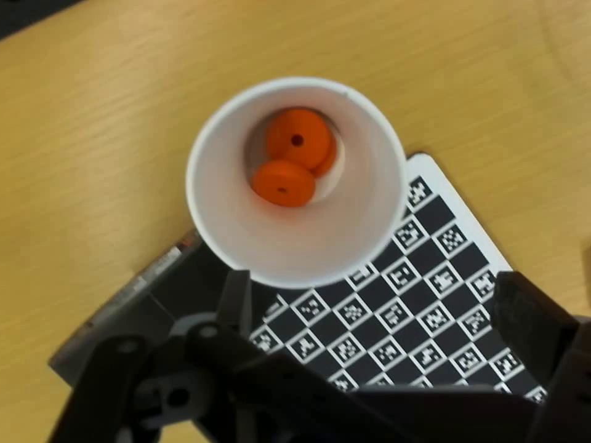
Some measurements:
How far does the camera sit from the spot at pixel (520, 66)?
About 269 millimeters
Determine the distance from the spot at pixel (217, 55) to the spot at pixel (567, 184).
About 232 millimeters
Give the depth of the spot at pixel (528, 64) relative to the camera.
About 268 millimeters
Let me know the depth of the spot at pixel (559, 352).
About 124 millimeters
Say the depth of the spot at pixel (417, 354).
About 309 millimeters
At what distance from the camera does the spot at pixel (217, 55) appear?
About 269 millimeters
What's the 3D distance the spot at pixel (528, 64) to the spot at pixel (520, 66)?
About 5 millimeters
